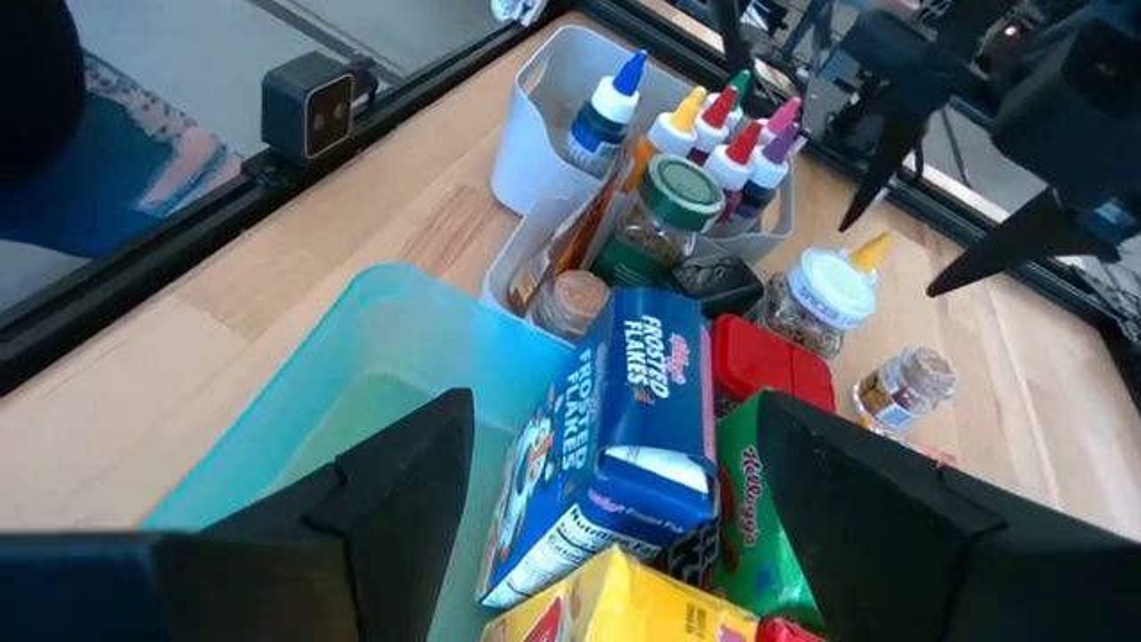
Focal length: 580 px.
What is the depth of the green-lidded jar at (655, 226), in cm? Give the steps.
Real size ≈ 3.8 cm
Edge pixels: (628, 211), (694, 247)
Apparent size = √((694 - 628)² + (247 - 211)²) = 75 px
Depth = focal length · real size / apparent size = 580 · 3.8 / 75 = 29.4 cm
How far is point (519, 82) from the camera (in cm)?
35.4
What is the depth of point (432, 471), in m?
0.081
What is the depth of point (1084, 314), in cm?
66.7
